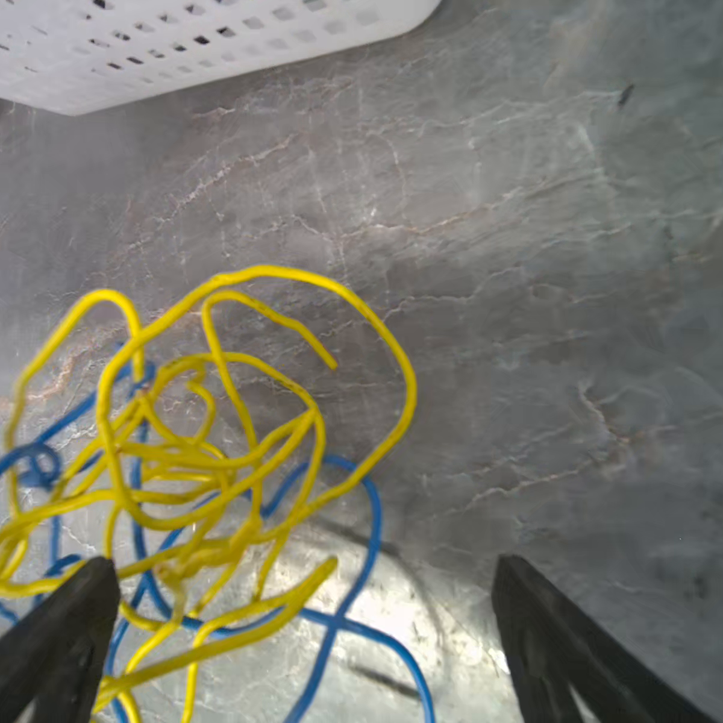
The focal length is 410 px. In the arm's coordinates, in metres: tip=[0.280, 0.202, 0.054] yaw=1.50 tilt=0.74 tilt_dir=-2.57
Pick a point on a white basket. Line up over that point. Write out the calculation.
White basket: pixel (63, 56)
Going straight down, the gripper lands at: (362, 527)
Error right in the image: about -0.088 m
Error up in the image: about 0.150 m
Image right, in the arm's axes = (cos(yaw), sin(yaw)) = (cos(1.50), sin(1.50)) = (0.071, 0.997)
Image up, in the arm's axes = (-sin(yaw), cos(yaw)) = (-0.997, 0.071)
Move = error right * image right + error up * image up = -0.088 * (0.071, 0.997) + 0.150 * (-0.997, 0.071) = (-0.156, -0.077) m
Goal = tip + move = (0.280, 0.202) + (-0.156, -0.077) = (0.124, 0.125) m
Length of the move = sqrt((-0.156)^2 + (-0.077)^2) = 0.174 m
Lined up before the move (within 0.02 m)? 0.174 >= 0.02, so no
